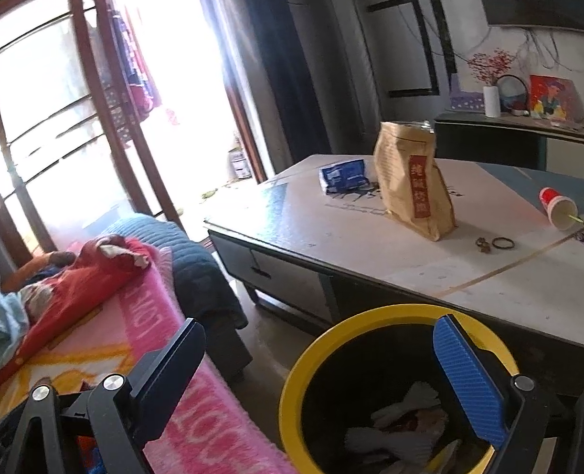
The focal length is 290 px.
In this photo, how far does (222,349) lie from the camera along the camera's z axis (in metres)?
0.81

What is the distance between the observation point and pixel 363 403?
1.420 ft

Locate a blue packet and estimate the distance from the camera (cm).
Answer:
(345, 175), 96.7 cm

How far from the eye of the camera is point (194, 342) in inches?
3.93

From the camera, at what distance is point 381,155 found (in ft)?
2.16

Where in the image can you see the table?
(531, 284)

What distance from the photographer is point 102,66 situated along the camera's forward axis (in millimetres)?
1243

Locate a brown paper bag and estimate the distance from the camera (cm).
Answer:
(411, 184), 57.1 cm

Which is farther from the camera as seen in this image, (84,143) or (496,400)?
(84,143)

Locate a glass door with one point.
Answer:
(77, 98)

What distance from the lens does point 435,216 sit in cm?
58.9

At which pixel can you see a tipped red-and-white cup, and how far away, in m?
[557, 208], 0.459 m

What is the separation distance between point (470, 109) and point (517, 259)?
161.8 centimetres

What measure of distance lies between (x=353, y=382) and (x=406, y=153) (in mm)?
445

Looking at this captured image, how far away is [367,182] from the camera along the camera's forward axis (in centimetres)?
94.8

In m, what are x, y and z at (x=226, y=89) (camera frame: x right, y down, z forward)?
(-0.458, -0.996, 1.792)

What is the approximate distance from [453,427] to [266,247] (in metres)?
0.64

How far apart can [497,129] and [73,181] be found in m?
2.42

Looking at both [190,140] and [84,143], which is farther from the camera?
[190,140]

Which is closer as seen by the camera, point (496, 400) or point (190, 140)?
point (496, 400)

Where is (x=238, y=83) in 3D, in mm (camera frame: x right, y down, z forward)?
(-360, -992, 1702)

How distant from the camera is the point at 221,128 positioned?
2724 mm

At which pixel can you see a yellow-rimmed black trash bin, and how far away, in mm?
(290, 399), 304 mm
